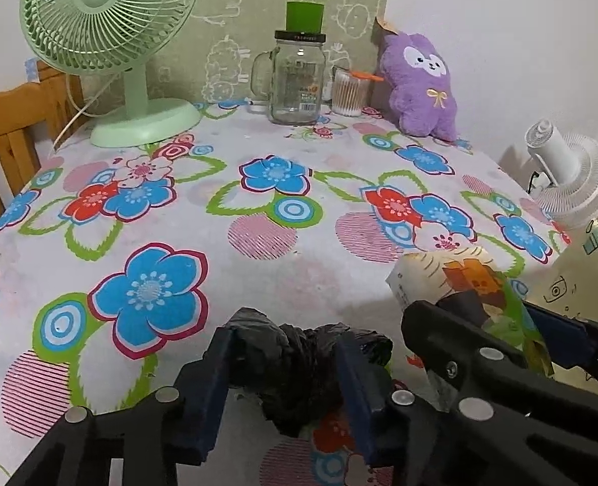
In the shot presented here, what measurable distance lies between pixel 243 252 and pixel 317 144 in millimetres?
218

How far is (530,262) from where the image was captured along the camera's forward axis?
0.831 feet

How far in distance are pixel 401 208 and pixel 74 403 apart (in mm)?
303

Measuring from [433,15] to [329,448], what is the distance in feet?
2.287

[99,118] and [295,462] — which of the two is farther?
[99,118]

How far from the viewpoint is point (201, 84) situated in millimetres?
487

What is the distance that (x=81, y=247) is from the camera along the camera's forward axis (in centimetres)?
20.8

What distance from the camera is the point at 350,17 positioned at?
1.483 feet

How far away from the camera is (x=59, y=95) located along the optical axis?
1.229 ft

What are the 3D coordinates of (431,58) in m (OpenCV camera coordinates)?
(0.239, -0.329, 0.448)

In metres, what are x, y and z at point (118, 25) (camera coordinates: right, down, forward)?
(-0.183, -0.232, 0.225)

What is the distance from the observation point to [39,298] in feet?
0.540

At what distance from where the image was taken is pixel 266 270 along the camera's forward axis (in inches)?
8.36

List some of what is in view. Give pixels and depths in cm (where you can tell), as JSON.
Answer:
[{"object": "crumpled black bag", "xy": [305, 358]}, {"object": "desk", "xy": [279, 257], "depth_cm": 22.2}]

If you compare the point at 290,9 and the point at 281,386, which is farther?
the point at 290,9

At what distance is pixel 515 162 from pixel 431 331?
921 mm

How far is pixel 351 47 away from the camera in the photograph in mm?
493

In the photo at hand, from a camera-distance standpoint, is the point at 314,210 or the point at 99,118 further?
the point at 99,118
